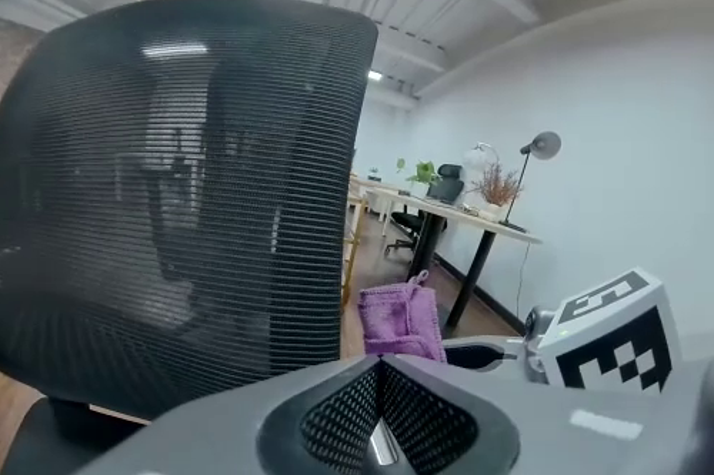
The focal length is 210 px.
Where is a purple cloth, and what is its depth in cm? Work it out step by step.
Pixel: (399, 323)
Edges: (363, 328), (437, 316)
Span in the image = √((437 − 363)² + (328 − 316)²) = 75 px
Actual span ≈ 6.3 cm
Depth = focal length × actual span ÷ span in the image = 210 × 6.3 ÷ 75 = 17.6 cm
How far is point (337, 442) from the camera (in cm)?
6.6
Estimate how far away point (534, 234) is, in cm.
142.9
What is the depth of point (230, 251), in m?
0.122
